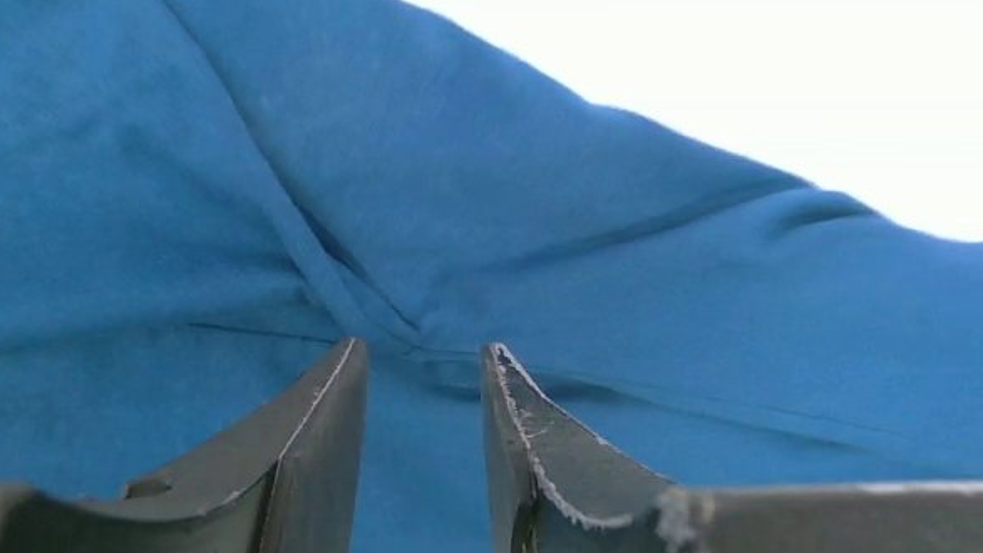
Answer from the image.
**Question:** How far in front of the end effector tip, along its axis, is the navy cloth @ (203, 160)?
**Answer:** about 68 millimeters

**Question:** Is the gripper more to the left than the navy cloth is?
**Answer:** no

